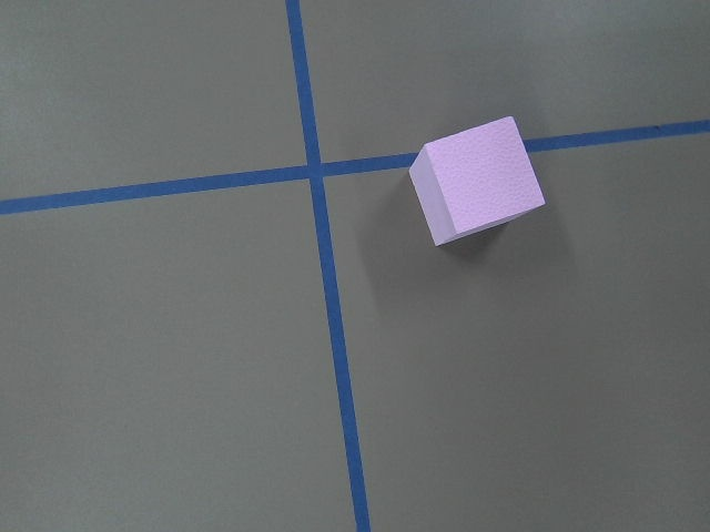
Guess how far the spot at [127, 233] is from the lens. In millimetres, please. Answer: 363
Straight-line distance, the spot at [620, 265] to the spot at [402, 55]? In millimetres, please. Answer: 226
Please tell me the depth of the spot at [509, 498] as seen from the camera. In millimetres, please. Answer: 369
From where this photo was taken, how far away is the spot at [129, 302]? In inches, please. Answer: 14.2
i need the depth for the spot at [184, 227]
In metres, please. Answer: 0.365
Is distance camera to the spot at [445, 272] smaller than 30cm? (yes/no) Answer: no
